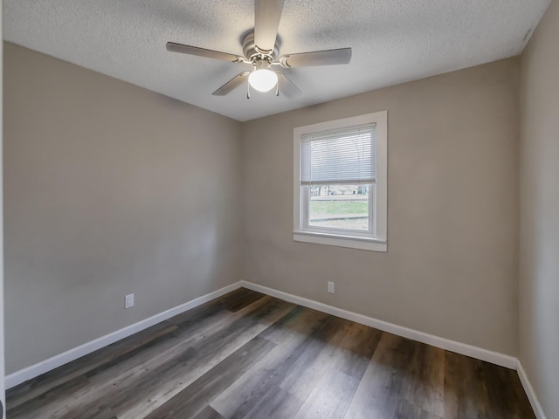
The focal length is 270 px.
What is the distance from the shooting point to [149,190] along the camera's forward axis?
8.77 feet

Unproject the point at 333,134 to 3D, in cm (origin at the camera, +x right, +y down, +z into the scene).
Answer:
(58, -81, 293)

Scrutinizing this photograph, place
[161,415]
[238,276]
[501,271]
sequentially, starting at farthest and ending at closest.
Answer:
[238,276] > [501,271] > [161,415]

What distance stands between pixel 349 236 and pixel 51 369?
2.76 metres

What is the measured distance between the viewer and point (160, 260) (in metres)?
2.78

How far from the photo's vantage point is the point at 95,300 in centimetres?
232

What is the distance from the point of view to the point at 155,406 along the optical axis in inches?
69.1

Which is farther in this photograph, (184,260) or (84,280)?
(184,260)

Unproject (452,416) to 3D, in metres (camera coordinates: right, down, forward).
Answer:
(1.08, 1.30, 1.69)

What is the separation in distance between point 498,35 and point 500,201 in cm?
116

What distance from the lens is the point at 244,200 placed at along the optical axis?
373 centimetres

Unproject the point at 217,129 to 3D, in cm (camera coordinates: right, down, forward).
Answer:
(-77, -99, 333)

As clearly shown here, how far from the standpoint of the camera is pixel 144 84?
2.53 m

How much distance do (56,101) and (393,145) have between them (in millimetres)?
2832

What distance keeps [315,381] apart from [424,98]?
2491 millimetres

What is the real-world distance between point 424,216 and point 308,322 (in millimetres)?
1543

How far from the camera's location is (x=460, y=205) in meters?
2.23

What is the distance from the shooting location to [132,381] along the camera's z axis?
1.96 meters

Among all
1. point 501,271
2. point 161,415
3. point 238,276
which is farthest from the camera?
point 238,276

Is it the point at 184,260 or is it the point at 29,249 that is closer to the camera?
the point at 29,249

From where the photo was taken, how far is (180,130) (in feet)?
9.59

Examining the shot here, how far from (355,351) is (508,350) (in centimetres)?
115

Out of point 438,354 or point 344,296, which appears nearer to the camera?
point 438,354
